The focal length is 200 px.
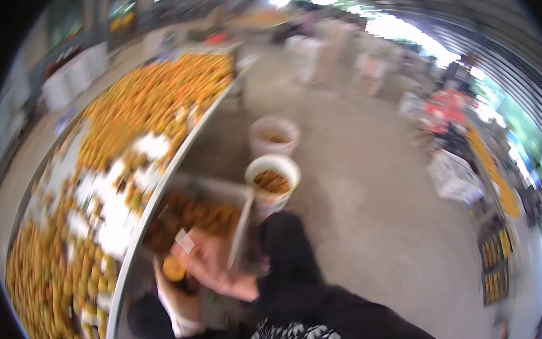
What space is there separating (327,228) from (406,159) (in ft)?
3.683

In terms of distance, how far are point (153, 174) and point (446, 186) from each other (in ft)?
6.204

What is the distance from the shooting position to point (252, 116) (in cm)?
152.0

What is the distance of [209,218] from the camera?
0.765m

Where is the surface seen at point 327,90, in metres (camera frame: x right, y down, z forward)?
(0.626, -0.903, 2.024)

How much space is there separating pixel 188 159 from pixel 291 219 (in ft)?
2.973

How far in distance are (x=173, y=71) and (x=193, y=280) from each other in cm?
126.4

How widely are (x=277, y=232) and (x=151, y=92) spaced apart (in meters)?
0.996

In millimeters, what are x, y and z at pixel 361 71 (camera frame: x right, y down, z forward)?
(1188, -1366, 2216)

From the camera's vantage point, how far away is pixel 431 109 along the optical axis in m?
1.388

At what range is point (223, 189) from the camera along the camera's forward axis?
793mm

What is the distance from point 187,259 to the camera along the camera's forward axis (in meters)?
0.259

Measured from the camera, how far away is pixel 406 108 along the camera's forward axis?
1834 mm

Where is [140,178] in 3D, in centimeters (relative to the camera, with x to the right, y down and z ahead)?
(-46.3, 2.0, 58.1)

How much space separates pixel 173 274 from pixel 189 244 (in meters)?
0.088

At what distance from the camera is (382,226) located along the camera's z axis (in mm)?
990

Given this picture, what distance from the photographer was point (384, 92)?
2136mm

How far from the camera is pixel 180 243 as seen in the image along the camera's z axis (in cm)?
26.5
